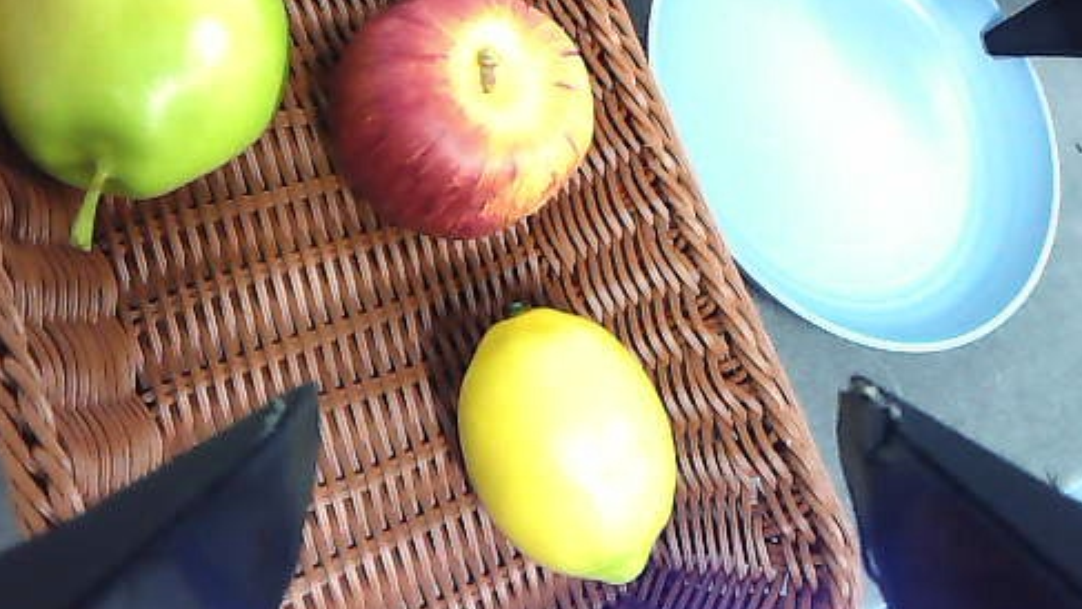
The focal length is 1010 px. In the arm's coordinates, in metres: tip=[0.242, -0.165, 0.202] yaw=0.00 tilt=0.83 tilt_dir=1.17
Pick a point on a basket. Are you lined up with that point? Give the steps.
Basket: pixel (334, 254)
Where the gripper would land, going straight down: (336, 531)
Offset right in the picture ≈ -0.009 m
Offset up in the picture ≈ 0.080 m
Picture right, in the arm's axes = (cos(yaw), sin(yaw)) = (cos(0.00), sin(0.00)) = (1.000, 0.000)
Picture up, in the arm's axes = (-sin(yaw), cos(yaw)) = (0.000, 1.000)
Move = offset right × picture right + offset up × picture up = -0.009 × (1.000, 0.000) + 0.080 × (0.000, 1.000) = (-0.009, 0.080) m
New position = tip + move = (0.242, -0.165) + (-0.009, 0.080) = (0.233, -0.085) m
Distance to move = √((-0.009)² + 0.080²) = 0.081 m
Lined up (within 0.02 m)? 0.081 ≥ 0.02, so no
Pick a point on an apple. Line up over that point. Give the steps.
Apple: pixel (461, 110)
Where the gripper would land, going straight down: (336, 531)
Offset right in the picture ≈ 0.010 m
Offset up in the picture ≈ 0.100 m
Picture right, in the arm's axes = (cos(yaw), sin(yaw)) = (cos(0.00), sin(0.00)) = (1.000, 0.000)
Picture up, in the arm's axes = (-sin(yaw), cos(yaw)) = (0.000, 1.000)
Move = offset right × picture right + offset up × picture up = 0.010 × (1.000, 0.000) + 0.100 × (0.000, 1.000) = (0.010, 0.100) m
New position = tip + move = (0.242, -0.165) + (0.010, 0.100) = (0.252, -0.065) m
Distance to move = √(0.010² + 0.100²) = 0.100 m
Lined up before the move (within 0.02 m)? 0.100 ≥ 0.02, so no
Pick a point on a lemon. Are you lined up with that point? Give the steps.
Lemon: pixel (563, 443)
Where the gripper would land, going straight down: (336, 531)
Offset right in the picture ≈ 0.048 m
Offset up in the picture ≈ 0.018 m
Picture right, in the arm's axes = (cos(yaw), sin(yaw)) = (cos(0.00), sin(0.00)) = (1.000, 0.000)
Picture up, in the arm's axes = (-sin(yaw), cos(yaw)) = (0.000, 1.000)
Move = offset right × picture right + offset up × picture up = 0.048 × (1.000, 0.000) + 0.018 × (0.000, 1.000) = (0.048, 0.018) m
New position = tip + move = (0.242, -0.165) + (0.048, 0.018) = (0.290, -0.147) m
Distance to move = √(0.048² + 0.018²) = 0.051 m
Lined up (within 0.02 m)? 0.051 ≥ 0.02, so no
